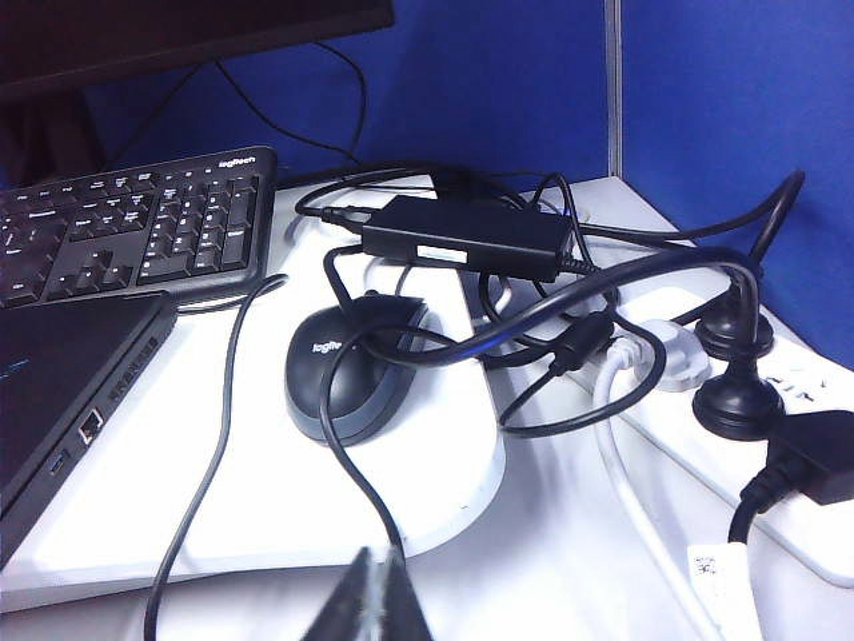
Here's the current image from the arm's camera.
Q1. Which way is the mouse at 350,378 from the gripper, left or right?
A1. Left

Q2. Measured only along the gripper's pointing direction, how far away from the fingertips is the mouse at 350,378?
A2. About 141mm

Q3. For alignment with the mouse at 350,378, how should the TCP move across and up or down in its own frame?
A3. Left: 29mm; down: 72mm

